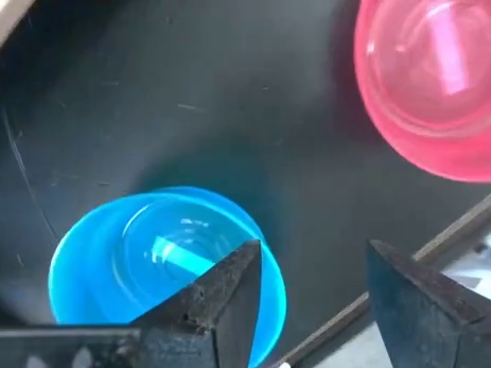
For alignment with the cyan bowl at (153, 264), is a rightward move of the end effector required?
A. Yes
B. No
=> B
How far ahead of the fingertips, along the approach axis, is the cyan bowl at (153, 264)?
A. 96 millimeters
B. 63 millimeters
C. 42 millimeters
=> A
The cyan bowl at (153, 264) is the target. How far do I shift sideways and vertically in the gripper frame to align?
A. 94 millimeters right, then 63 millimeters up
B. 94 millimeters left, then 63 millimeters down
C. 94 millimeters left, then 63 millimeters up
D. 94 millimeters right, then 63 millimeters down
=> B
